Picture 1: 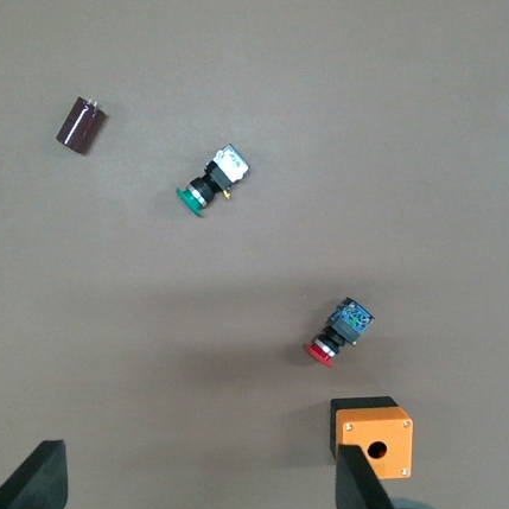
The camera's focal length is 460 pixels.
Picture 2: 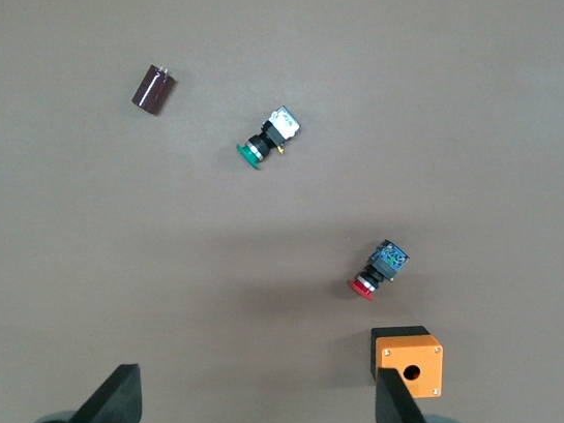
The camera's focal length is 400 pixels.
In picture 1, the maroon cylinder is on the left.
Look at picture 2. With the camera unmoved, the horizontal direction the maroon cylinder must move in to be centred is right.
